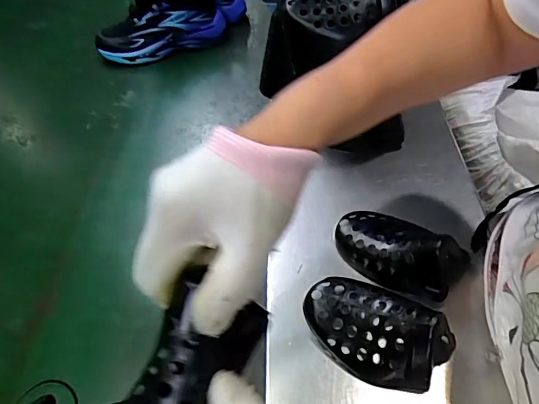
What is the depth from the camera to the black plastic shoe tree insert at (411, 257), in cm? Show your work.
Opposite edges: (334, 230), (461, 276)
Real size across the line of sight ≈ 13.1 cm
Size in pixels = sqrt((461 - 334)^2 + (276 - 230)^2) = 135 px
Focal length ≈ 440 px
Depth = focal length * real size / size in pixels = 440 * 13.1 / 135 = 42.7 cm
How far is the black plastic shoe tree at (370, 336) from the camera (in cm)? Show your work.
Opposite edges: (303, 299), (449, 360)
Real size across the line of sight ≈ 13.4 cm
Size in pixels = sqrt((449 - 303)^2 + (360 - 299)^2) = 158 px
Depth = focal length * real size / size in pixels = 440 * 13.4 / 158 = 37.3 cm
